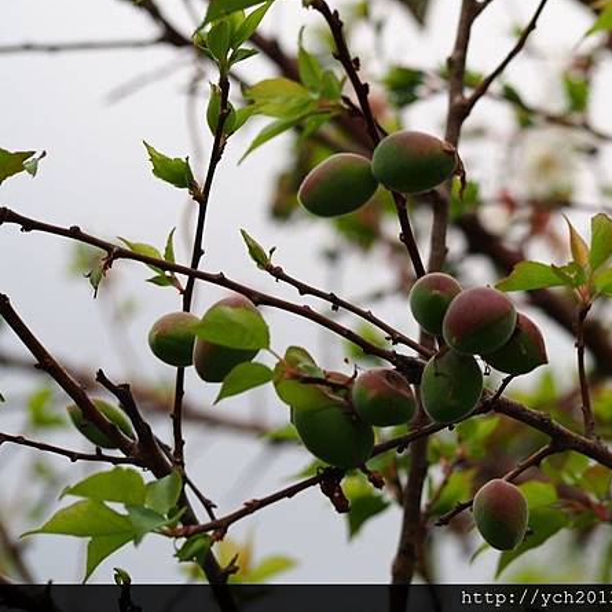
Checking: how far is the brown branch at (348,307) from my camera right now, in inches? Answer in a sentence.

The brown branch at (348,307) has a depth from the camera of 21.0 in.

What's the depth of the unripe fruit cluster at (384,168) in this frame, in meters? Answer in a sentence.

The depth of the unripe fruit cluster at (384,168) is 0.555 m.

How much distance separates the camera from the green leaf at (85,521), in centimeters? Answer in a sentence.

The camera is separated from the green leaf at (85,521) by 51.2 cm.

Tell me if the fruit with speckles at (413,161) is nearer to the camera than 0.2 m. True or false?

False

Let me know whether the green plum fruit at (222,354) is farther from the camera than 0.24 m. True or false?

True

